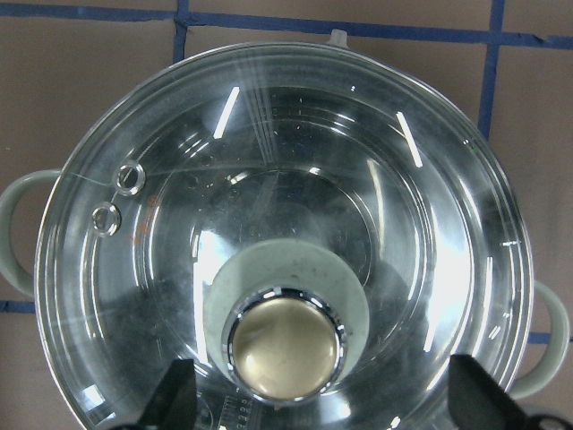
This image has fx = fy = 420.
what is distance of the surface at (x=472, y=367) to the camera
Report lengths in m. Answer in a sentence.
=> From the viewpoint of this photo, the surface at (x=472, y=367) is 0.131 m away.
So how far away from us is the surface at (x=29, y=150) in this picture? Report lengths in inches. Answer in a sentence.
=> The distance from the camera to the surface at (x=29, y=150) is 12.9 in.
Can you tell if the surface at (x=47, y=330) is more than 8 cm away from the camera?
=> Yes.
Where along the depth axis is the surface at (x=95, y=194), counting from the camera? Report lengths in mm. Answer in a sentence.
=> The range from the camera to the surface at (x=95, y=194) is 197 mm.
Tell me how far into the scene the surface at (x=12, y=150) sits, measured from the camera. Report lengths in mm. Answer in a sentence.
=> Looking through the camera, the surface at (x=12, y=150) is about 328 mm away.
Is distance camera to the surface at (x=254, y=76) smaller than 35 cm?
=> Yes.
